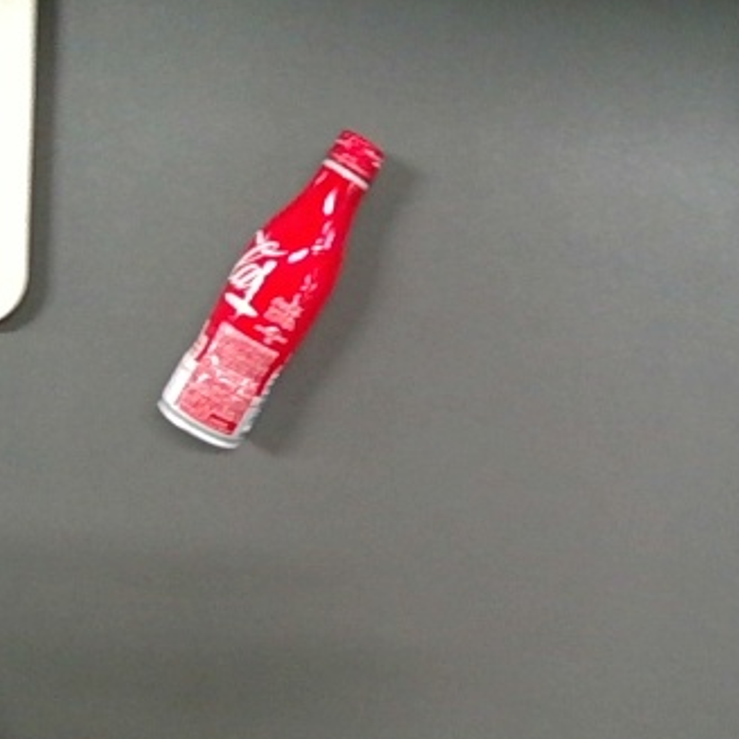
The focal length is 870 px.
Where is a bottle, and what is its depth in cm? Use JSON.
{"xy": [280, 282], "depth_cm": 46.6}
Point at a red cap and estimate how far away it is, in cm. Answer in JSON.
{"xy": [354, 152], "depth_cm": 47.0}
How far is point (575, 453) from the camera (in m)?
0.526
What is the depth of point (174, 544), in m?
0.542
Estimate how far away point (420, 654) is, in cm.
54.9
